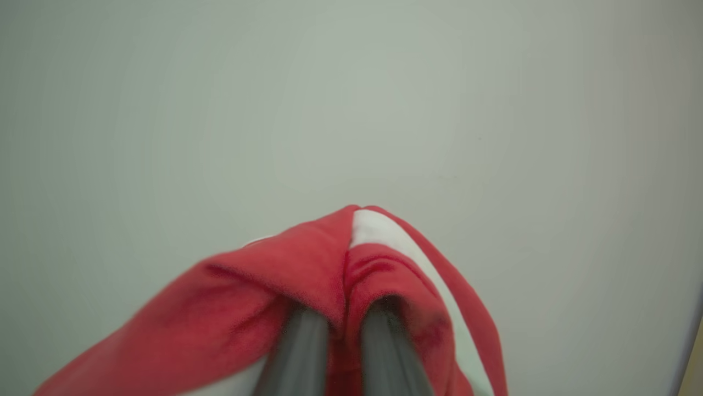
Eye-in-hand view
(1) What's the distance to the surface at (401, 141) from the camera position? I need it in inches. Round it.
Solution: 22
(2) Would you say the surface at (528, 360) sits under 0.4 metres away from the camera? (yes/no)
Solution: no
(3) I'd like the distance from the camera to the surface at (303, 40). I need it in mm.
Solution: 525
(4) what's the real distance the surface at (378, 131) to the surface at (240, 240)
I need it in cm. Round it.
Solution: 37
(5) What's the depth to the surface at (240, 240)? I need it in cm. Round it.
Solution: 55
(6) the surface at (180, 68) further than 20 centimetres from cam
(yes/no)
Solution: yes
